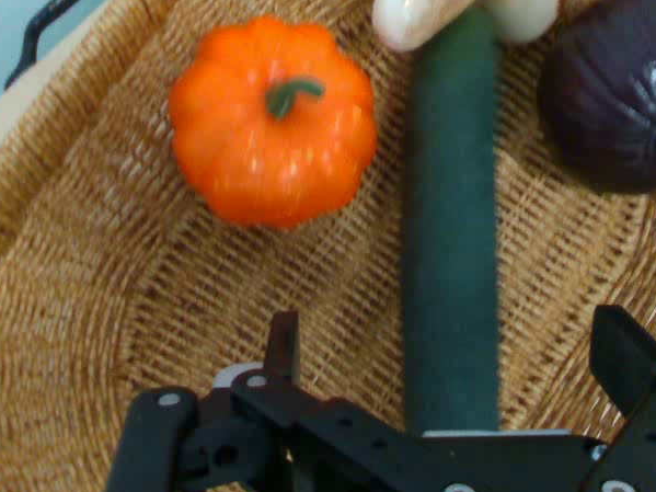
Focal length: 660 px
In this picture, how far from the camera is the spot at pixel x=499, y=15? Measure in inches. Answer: 10.2
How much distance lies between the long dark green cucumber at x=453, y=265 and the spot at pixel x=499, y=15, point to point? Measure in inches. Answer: 4.0
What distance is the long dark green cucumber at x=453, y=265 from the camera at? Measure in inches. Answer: 9.2
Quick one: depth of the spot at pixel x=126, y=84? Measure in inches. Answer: 10.4
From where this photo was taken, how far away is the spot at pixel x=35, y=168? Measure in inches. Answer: 10.2
